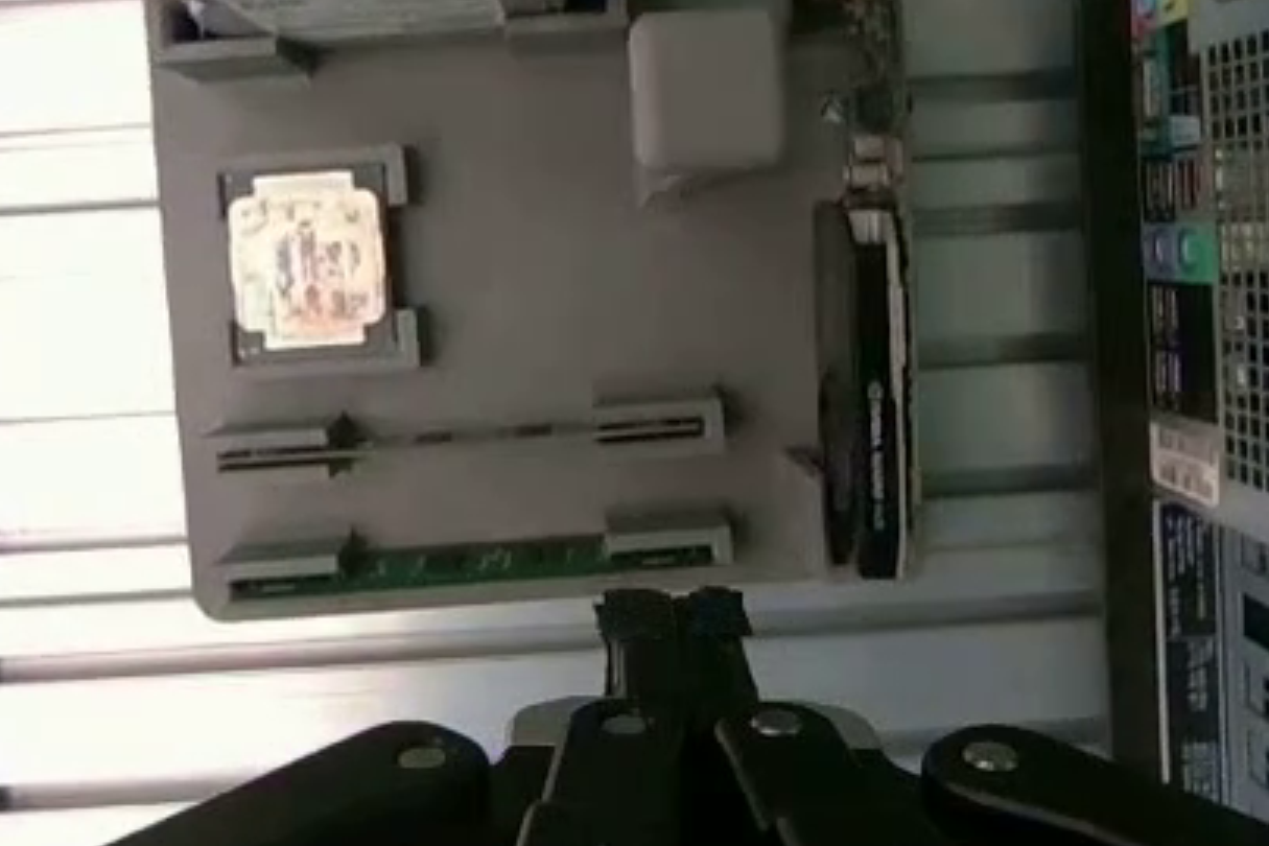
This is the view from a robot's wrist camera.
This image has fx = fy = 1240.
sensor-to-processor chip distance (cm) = 34.8
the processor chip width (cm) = 4.3
